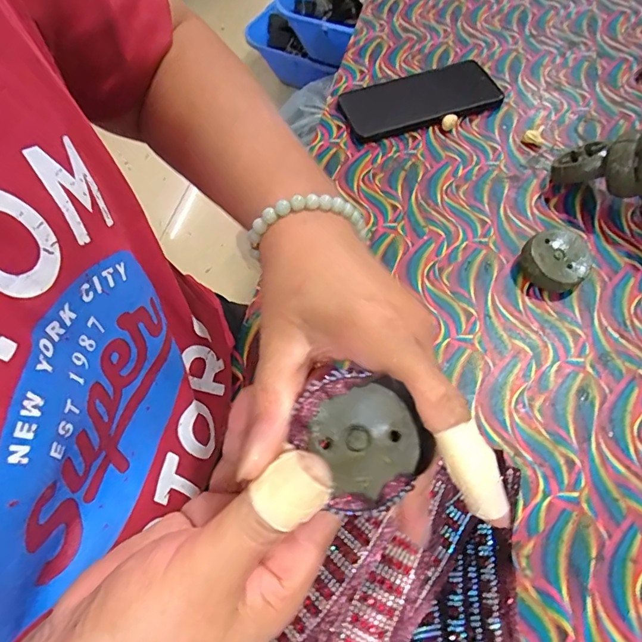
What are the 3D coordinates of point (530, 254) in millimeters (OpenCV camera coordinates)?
(168, -53, 372)

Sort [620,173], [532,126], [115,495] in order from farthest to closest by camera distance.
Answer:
[532,126] → [620,173] → [115,495]

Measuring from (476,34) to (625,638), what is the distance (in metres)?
0.621

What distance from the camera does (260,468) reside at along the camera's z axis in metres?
0.171

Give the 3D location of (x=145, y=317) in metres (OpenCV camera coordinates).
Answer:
(-0.094, -0.002, 0.248)

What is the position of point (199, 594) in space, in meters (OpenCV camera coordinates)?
(-0.041, 0.092, 0.156)

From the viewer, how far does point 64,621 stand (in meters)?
0.171

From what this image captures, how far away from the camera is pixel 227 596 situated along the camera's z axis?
16.0cm

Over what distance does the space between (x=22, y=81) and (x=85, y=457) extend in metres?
0.169

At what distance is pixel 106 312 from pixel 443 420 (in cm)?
16.5

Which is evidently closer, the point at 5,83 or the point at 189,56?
the point at 5,83

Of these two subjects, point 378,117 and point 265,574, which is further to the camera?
point 378,117

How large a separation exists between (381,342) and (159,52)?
0.251 metres

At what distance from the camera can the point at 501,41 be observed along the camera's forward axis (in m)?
0.560

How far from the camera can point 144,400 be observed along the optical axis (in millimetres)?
258

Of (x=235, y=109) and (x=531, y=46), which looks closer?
(x=235, y=109)

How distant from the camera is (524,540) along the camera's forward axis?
29.3 centimetres

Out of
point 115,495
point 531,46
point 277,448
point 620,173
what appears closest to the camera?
point 277,448

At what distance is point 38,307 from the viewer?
0.189 meters

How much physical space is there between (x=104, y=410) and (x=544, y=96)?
0.536 metres

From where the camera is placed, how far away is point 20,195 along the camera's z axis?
185mm

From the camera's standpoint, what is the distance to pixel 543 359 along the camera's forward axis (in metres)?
0.351

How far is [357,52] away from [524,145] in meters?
0.241
